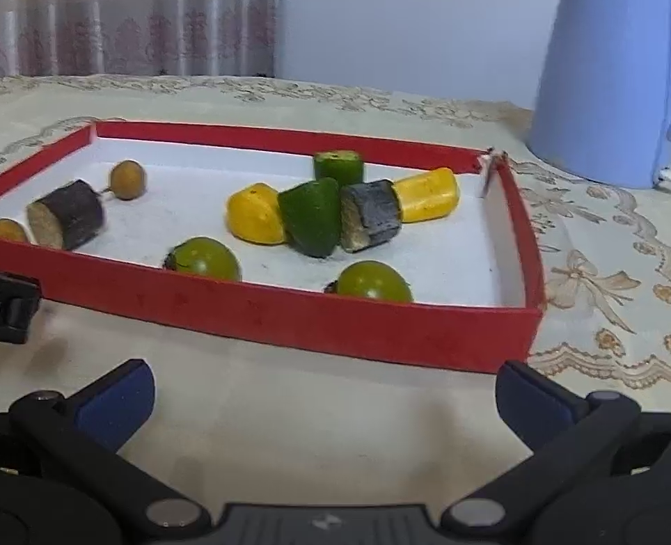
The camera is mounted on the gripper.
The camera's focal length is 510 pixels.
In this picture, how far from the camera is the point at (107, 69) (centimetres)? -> about 101.2 cm
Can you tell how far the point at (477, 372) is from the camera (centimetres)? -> about 21.0 cm
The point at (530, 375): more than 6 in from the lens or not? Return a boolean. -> false
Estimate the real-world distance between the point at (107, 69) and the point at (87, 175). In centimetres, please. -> about 81.2 cm
